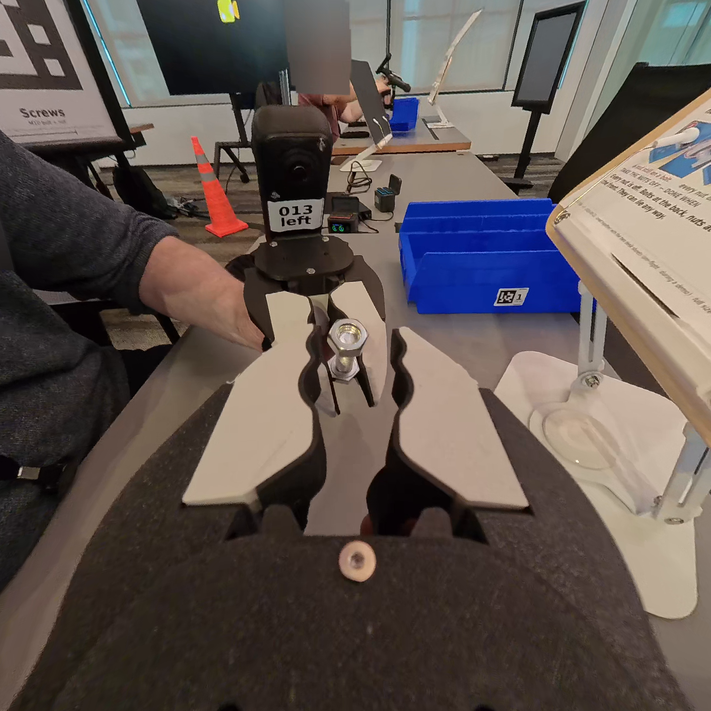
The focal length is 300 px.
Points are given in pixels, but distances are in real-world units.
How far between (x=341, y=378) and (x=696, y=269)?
198 millimetres

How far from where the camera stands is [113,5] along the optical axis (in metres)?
3.487

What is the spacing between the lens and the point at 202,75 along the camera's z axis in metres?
2.942

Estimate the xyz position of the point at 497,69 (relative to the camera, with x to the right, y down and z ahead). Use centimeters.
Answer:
(180.7, -365.0, 380.6)

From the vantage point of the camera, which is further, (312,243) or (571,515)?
(312,243)

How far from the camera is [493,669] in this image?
3.9 cm

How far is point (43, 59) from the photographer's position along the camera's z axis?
0.491 metres

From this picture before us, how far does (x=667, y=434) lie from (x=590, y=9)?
554.7 cm

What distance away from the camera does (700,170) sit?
0.196 metres

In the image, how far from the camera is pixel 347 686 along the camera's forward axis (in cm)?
3.8

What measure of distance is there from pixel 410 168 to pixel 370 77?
0.447m

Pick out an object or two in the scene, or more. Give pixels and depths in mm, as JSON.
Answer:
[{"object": "nut", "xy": [347, 338], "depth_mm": 140}, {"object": "blue bin", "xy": [488, 277], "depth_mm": 402}]

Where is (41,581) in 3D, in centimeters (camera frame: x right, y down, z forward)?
(-23.6, 17.0, 22.5)

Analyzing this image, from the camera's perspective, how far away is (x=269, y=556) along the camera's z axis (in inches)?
1.94

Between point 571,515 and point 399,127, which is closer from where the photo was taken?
point 571,515

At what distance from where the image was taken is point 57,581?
0.225 meters

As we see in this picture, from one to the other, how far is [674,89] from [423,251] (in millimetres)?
987

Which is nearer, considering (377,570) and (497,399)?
(377,570)
